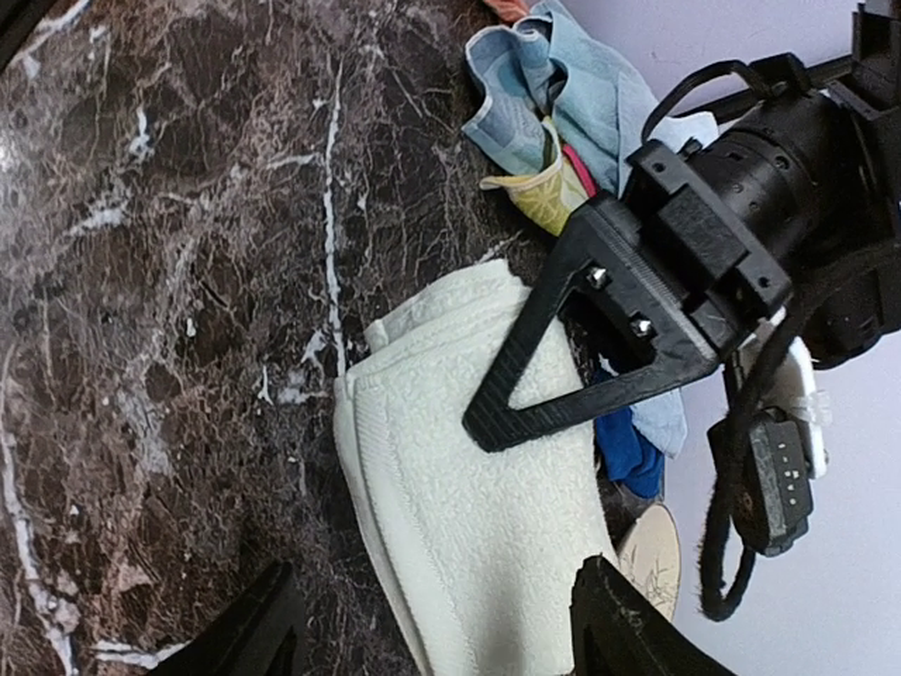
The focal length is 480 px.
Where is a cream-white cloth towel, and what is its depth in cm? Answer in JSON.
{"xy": [480, 538], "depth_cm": 14.2}
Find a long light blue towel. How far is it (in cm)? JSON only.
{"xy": [537, 69], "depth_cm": 39.1}
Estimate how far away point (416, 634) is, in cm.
13.4
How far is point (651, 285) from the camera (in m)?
0.134
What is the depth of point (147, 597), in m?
0.158
